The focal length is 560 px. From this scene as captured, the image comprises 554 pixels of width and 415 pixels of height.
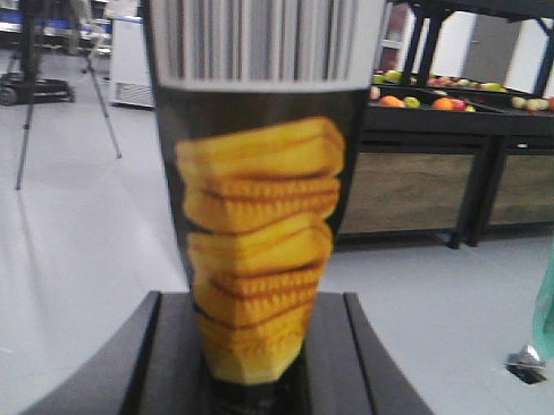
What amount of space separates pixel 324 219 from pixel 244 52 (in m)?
0.03

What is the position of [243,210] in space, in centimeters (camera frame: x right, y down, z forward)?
(-0.5, 0.0, 7.6)

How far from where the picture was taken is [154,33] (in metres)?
0.07

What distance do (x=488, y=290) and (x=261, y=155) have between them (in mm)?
2472

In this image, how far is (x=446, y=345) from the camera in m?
1.94

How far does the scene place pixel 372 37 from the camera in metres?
0.07

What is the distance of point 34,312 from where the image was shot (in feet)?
5.67

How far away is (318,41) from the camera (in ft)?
0.23

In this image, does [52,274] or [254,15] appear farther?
[52,274]

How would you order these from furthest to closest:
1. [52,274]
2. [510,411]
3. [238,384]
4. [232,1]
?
[52,274]
[510,411]
[238,384]
[232,1]

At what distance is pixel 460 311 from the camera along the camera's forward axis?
85.58 inches

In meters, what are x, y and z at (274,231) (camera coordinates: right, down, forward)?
(0.000, 0.004, 0.079)

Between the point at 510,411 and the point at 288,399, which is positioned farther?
the point at 510,411

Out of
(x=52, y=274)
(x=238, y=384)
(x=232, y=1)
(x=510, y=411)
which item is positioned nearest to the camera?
(x=232, y=1)

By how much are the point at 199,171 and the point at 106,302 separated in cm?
188.5

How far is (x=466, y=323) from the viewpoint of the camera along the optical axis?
2.10 metres

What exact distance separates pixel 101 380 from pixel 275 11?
0.187 ft

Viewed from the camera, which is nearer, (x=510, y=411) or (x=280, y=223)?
(x=280, y=223)

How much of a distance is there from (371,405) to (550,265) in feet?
0.85

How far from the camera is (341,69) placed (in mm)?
74

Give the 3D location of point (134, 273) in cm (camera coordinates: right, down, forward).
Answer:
(-52.0, 24.4, 203.6)

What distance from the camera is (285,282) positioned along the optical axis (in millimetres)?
84

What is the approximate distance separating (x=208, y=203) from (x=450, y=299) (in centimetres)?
230.1
